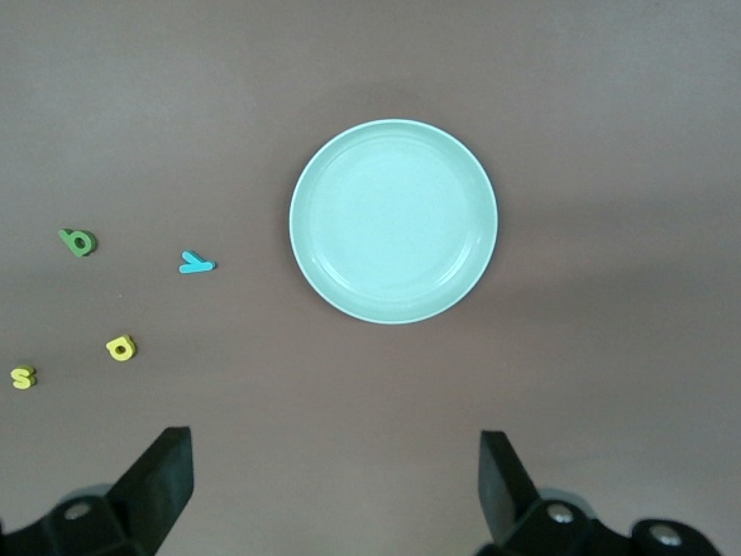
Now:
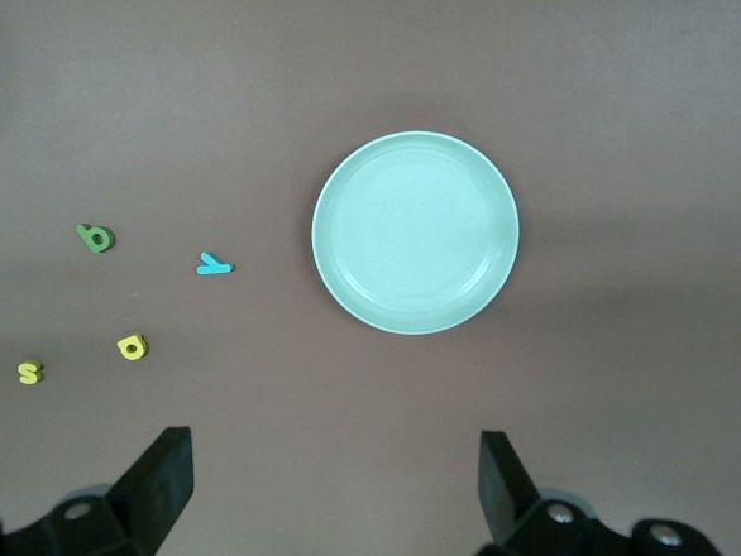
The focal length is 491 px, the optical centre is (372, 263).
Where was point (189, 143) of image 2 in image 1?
[163, 143]
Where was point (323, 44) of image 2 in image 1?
[290, 37]
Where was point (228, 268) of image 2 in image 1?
[210, 266]
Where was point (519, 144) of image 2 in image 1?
[494, 127]
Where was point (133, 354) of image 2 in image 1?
[122, 355]
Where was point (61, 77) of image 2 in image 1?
[33, 84]
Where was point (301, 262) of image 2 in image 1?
[282, 256]
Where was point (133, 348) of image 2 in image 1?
[122, 349]
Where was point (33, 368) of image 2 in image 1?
[26, 373]
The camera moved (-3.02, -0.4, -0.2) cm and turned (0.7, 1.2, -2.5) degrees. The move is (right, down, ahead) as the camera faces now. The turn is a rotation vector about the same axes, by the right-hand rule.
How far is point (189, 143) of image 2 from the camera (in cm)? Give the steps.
In image 1: (163, 143)
Lens distortion: small
Corrected for the turn = (163, 143) rotated by (-0.7, -1.2, 2.5) degrees = (157, 139)
Shift in x = 157 - 189 = -32 px
Pixels from centre = 157 - 372 = -215 px
Depth = (focal length × move right - pixels from centre × move ahead) / shift = (491 × (-3.02) - (-215) × (-0.2)) / (-32) = (-1482.82 - 43) / (-32) = -1525.82 / (-32) = 47.7 cm
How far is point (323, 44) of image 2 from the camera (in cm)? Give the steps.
In image 1: (290, 37)
Lens distortion: small
Corrected for the turn = (290, 37) rotated by (-0.7, -1.2, 2.5) degrees = (290, 40)
Shift in x = 290 - 323 = -33 px
Pixels from centre = 290 - 372 = -82 px
Depth = (focal length × move right - pixels from centre × move ahead) / shift = (491 × (-3.02) - (-82) × (-0.2)) / (-33) = (-1482.82 - 16.4) / (-33) = -1499.22 / (-33) = 45.4 cm
